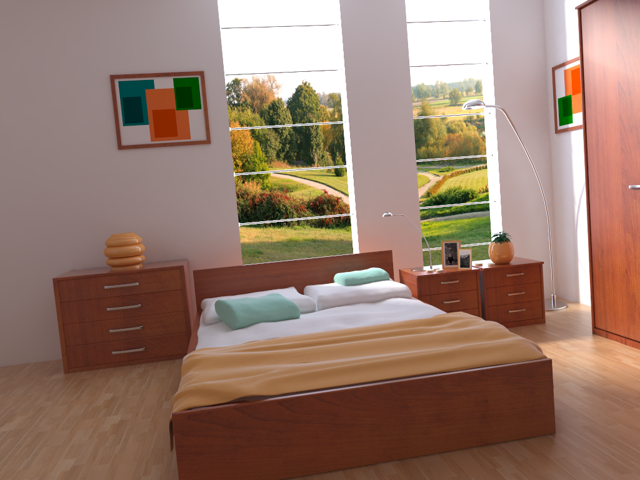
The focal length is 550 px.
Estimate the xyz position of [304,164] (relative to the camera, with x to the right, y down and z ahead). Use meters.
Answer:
(-0.17, -0.86, 6.24)

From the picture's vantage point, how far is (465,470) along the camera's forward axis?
1933 millimetres

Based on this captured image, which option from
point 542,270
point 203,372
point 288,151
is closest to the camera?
point 203,372

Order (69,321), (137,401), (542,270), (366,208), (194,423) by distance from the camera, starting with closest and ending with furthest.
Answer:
(194,423) < (137,401) < (69,321) < (542,270) < (366,208)

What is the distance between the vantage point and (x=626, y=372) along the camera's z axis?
275 cm

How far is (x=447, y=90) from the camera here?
6193mm

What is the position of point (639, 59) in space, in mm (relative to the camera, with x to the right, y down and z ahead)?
(1658, -937, 2880)

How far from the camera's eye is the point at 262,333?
2.89 meters

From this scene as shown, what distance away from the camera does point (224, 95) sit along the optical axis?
401 cm

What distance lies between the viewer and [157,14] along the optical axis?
390 cm

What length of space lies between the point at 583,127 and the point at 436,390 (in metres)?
2.14

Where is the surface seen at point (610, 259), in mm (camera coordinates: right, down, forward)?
(1698, 115, 3242)

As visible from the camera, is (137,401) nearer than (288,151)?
Yes

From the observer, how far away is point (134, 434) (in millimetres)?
2489

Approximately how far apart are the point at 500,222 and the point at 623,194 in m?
1.41

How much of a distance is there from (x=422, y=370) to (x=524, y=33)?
3366 mm

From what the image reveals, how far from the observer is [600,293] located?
11.0 ft

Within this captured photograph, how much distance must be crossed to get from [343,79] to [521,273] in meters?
1.93

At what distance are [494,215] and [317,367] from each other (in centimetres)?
289

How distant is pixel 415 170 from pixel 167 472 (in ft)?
9.63

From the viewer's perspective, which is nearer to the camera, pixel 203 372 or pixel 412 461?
pixel 412 461

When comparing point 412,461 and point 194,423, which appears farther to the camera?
point 412,461

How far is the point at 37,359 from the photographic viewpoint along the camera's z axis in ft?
12.8
